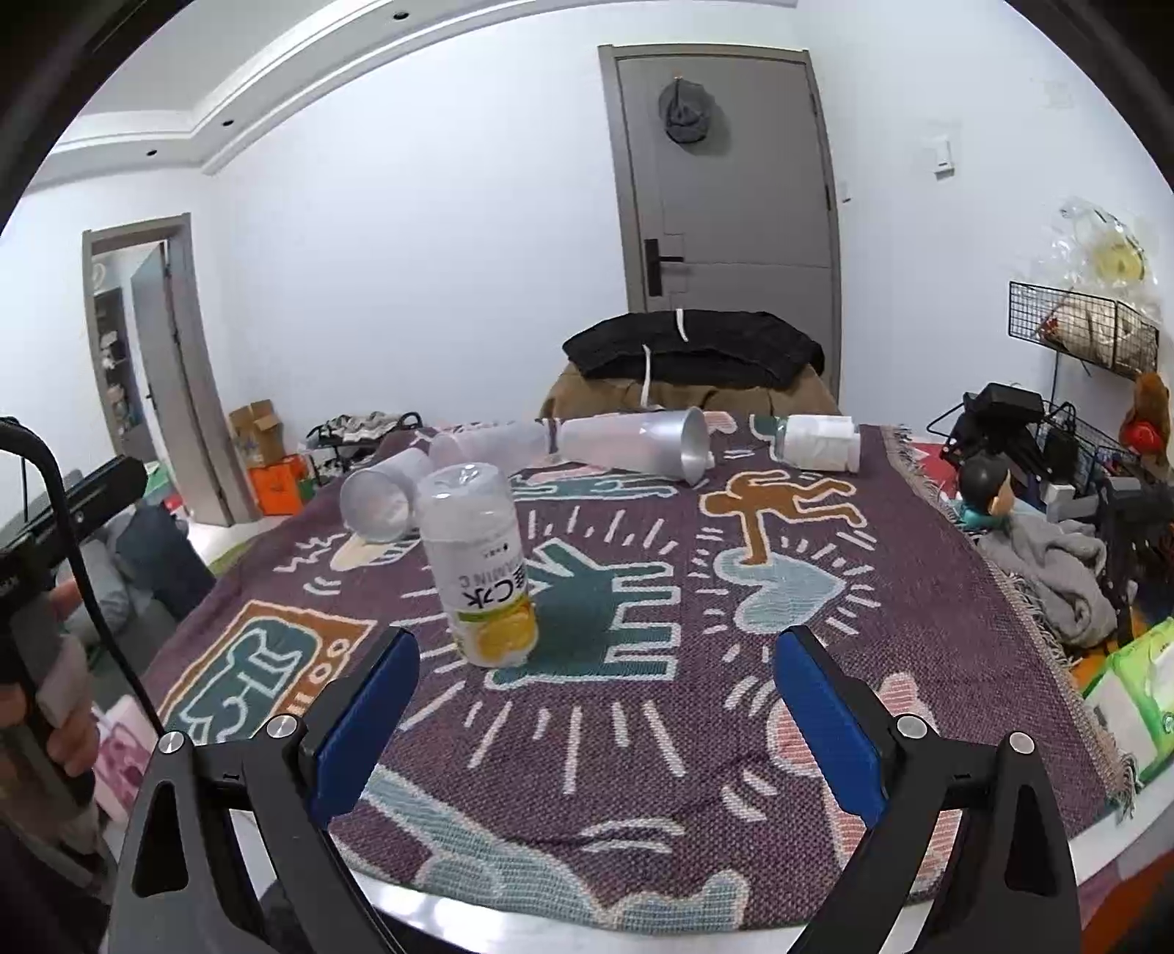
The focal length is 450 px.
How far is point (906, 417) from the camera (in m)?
1.121
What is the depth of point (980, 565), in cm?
28.2
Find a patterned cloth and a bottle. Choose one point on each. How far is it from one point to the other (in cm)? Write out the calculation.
Patterned cloth: pixel (633, 780), depth: about 20.9 cm
Bottle: pixel (467, 511), depth: about 25.0 cm
Offset across the image: about 17.1 cm
Depth offset = 25.0 - 20.9 = 4.1 cm
Distance = sqrt(offset across the image^2 + depth offset^2) = sqrt(17.1^2 + 4.1^2) = 17.6 cm
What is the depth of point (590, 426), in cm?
56.5
